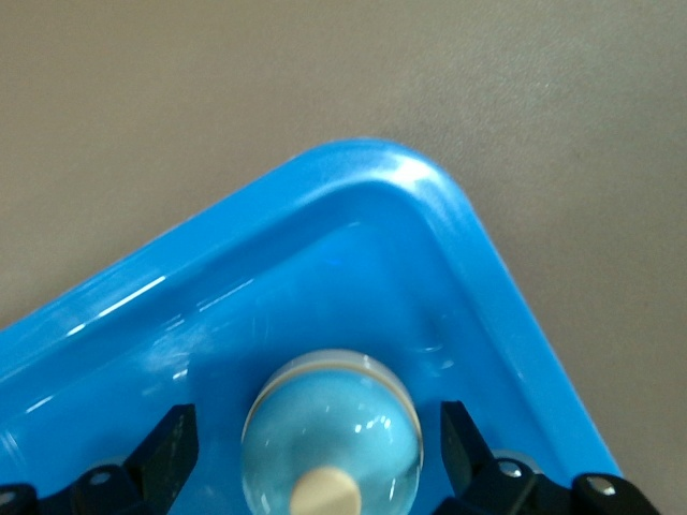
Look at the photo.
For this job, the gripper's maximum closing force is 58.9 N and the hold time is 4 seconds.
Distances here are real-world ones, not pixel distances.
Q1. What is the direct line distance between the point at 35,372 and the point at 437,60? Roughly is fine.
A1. around 17 cm

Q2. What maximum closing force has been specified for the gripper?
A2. The specified maximum closing force is 58.9 N.

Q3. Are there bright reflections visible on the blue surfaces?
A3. Yes, bright reflections are visible on the blue surfaces.

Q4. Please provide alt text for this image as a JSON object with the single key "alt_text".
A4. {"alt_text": "A shiny, rounded light blue object with a cream top rests in a blue tray between two black gripper fingers."}

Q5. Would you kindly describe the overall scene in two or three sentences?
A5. A glossy blue tray with a rounded corner lies on a plain greyish-brown surface. Within it is a shiny, rounded light blue object with a pale rim and a cream-coloured round part. Two black gripper fingers are visible at the lower edge of the view, one on either side of the object.

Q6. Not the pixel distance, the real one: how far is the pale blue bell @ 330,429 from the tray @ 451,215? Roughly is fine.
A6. around 7 cm

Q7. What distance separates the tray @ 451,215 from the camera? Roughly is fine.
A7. around 12 cm

